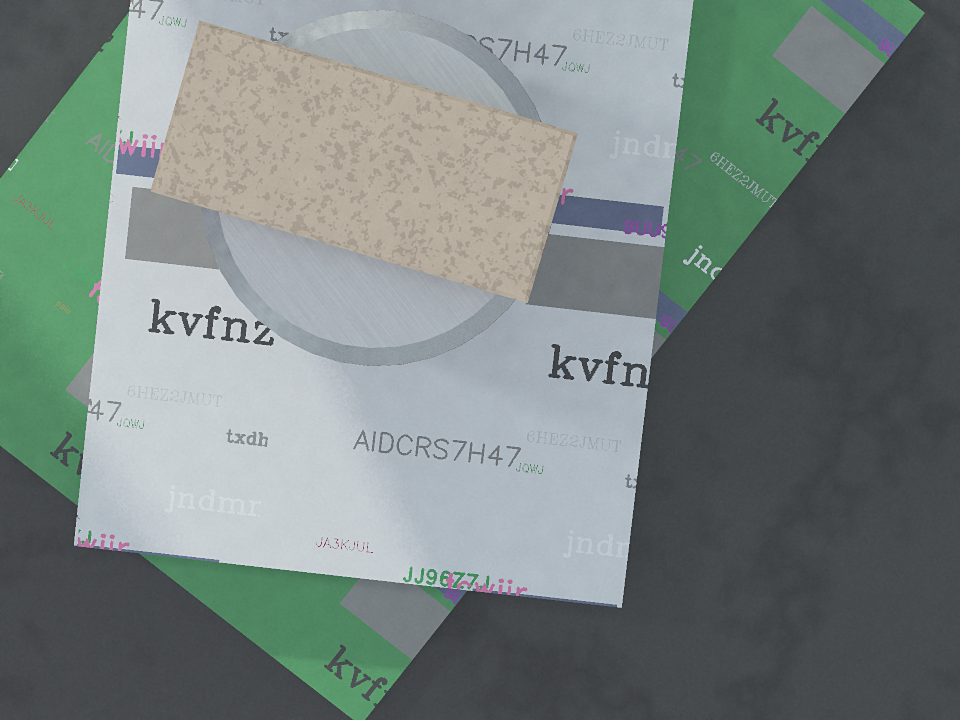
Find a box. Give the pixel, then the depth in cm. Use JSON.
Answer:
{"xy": [363, 161], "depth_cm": 46.4}

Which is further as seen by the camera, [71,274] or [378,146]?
[71,274]

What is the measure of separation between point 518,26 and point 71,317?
0.452 feet

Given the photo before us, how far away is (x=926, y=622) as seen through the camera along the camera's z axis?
2.086ft

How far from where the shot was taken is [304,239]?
497 mm

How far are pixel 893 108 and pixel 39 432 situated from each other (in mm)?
238

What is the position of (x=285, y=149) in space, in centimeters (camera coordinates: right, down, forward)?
(-3.8, -4.1, 46.4)

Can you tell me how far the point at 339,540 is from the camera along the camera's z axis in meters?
0.611

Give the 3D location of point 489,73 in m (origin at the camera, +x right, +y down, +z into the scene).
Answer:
(0.002, -0.059, 0.495)

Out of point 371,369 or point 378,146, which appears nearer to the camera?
point 378,146

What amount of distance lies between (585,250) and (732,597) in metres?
0.103

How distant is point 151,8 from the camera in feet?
1.979

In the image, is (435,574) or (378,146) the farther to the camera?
(435,574)

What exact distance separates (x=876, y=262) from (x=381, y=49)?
18.8 centimetres

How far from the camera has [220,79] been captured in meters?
0.463

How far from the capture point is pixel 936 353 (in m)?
0.631

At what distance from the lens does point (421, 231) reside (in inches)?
18.31

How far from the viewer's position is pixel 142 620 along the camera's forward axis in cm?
63.6
